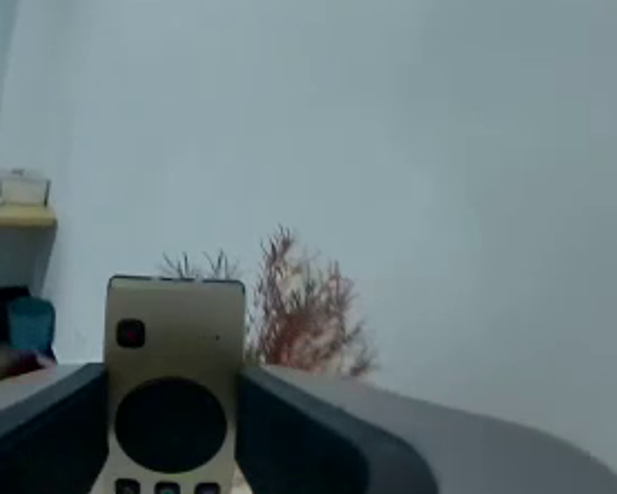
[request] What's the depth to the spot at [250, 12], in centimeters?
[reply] 48.8
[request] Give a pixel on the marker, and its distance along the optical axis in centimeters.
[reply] Not in frame
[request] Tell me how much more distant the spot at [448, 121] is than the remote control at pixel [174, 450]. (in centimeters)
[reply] 24.6
